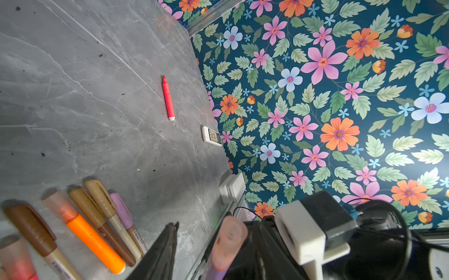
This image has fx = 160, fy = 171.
In the left-right direction, the cap located at <83, 200> is displaced from the claw by 17.1 cm left.
Looking down the gripper's axis, the fingertips are behind the cap located at <83, 200> by 8.5 cm.
